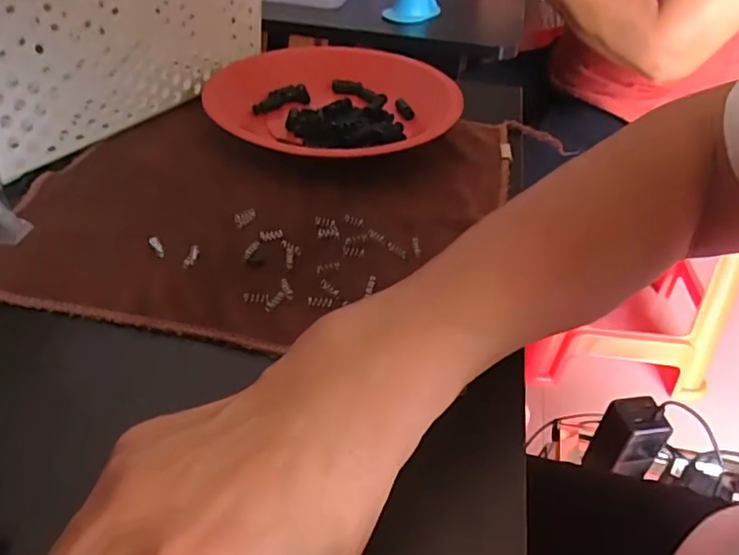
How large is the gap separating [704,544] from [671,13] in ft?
2.20

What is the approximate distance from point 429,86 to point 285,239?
8.36 inches

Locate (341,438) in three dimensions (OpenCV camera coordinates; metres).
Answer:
(-0.009, 0.049, 0.176)

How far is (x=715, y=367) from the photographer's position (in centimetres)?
133.0

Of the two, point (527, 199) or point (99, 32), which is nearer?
point (527, 199)

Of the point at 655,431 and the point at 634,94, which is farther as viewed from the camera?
the point at 634,94

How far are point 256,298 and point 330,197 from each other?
0.318ft

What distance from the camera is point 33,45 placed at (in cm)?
52.6

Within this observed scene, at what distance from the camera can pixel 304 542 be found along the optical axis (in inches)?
6.14

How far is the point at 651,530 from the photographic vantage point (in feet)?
1.56

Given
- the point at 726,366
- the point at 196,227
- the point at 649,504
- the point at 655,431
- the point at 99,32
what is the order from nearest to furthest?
the point at 196,227 < the point at 649,504 < the point at 99,32 < the point at 655,431 < the point at 726,366

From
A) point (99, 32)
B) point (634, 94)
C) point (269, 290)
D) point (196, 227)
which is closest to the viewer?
point (269, 290)

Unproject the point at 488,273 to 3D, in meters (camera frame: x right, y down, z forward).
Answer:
(0.047, -0.002, 0.231)

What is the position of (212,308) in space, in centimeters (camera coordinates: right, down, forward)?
(-8.1, 1.6, 30.2)

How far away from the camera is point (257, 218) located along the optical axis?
14.15 inches

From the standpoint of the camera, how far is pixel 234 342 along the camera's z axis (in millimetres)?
287

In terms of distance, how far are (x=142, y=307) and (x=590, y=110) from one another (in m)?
0.86

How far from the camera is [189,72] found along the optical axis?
466mm

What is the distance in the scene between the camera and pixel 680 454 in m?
0.77

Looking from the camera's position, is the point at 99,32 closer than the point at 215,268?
No

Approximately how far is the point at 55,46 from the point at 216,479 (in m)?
0.52

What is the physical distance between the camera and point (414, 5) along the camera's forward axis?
0.73m

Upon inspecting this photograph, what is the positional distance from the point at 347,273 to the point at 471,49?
450mm
